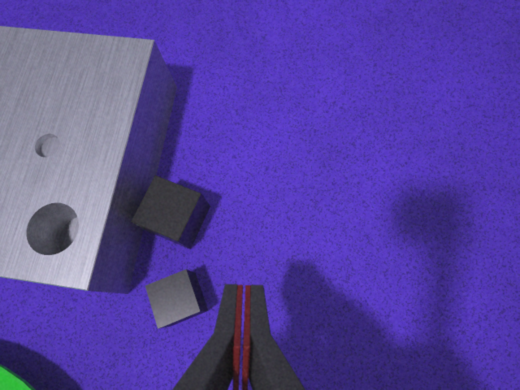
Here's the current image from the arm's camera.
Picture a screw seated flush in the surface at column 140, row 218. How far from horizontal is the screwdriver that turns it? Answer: 90°.
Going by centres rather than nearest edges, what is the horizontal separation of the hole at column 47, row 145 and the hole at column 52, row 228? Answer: 51 mm.
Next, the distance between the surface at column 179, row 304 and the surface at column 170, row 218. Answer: 51 mm.
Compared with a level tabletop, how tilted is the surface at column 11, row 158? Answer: 0°.
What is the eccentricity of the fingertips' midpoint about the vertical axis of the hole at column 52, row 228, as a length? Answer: 117 mm.
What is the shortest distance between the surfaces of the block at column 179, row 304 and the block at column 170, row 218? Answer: 16 mm.
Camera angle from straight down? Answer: 17°.
